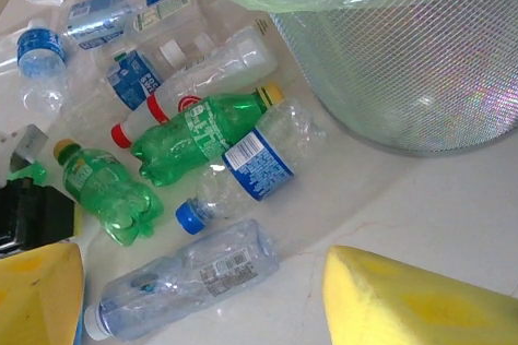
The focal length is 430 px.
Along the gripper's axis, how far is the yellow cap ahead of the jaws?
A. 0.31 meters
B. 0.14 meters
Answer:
A
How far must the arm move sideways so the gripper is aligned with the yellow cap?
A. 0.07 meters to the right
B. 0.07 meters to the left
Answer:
A
